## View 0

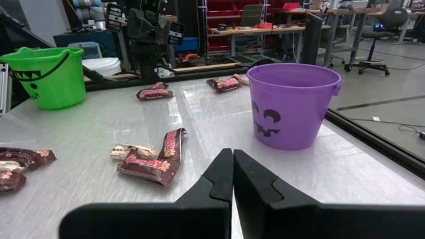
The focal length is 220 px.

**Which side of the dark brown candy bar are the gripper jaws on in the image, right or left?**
Right.

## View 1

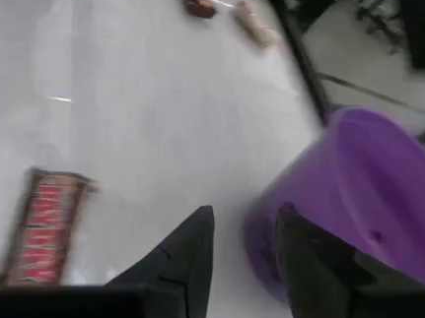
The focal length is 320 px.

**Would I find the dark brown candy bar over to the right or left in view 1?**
Left.

